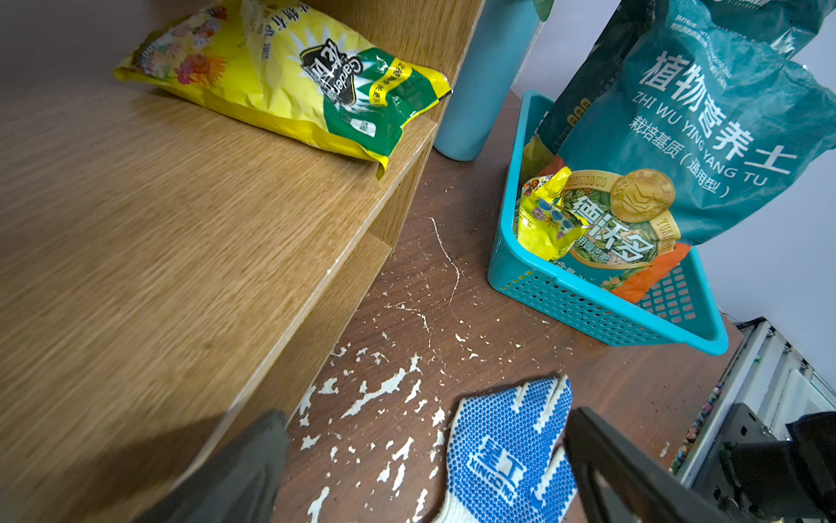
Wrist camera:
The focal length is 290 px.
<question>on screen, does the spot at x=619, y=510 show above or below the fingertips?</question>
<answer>below</answer>
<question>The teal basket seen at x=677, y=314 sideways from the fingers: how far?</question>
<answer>right by 30 cm</answer>
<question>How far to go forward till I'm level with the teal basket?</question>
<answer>22 cm</answer>
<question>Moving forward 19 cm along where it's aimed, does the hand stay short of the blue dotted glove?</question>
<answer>no</answer>
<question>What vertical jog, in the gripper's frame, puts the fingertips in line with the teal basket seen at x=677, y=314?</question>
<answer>down by 13 cm</answer>
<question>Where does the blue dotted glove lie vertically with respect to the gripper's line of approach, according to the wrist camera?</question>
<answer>down by 19 cm</answer>
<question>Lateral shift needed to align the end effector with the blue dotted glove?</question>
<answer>right by 8 cm</answer>
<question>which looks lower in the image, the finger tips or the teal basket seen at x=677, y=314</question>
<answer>the finger tips</answer>
